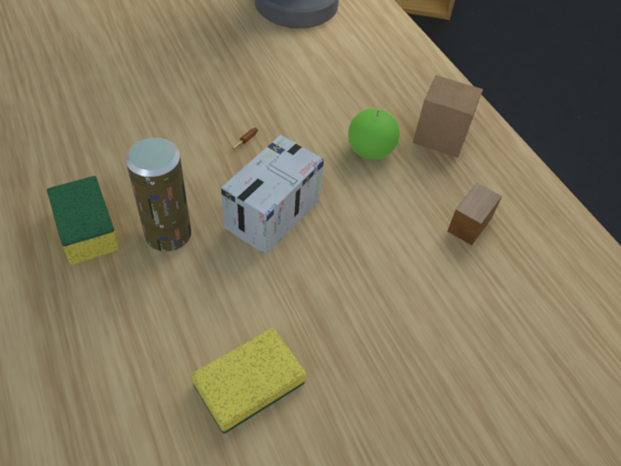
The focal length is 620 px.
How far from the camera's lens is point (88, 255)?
0.686 metres

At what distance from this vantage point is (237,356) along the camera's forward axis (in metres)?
0.607

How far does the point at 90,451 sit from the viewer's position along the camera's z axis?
1.863 ft

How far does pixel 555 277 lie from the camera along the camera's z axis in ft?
2.354

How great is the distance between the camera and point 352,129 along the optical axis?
78.3 centimetres

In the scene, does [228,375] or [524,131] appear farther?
[524,131]

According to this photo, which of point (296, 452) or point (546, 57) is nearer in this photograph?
point (296, 452)

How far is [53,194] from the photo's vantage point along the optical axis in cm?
69.5

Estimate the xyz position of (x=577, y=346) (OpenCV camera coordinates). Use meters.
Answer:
(0.286, 0.122, 0.664)

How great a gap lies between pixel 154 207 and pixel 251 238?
0.119 metres

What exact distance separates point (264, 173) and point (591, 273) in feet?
1.302

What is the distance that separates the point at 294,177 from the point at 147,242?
18.4cm

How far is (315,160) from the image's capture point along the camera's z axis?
0.707 metres

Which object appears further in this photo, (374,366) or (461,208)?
(461,208)

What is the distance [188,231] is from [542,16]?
6.055 ft

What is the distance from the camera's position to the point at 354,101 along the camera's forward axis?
0.883 meters

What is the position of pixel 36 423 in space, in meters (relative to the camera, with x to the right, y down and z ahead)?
(-0.256, 0.178, 0.580)
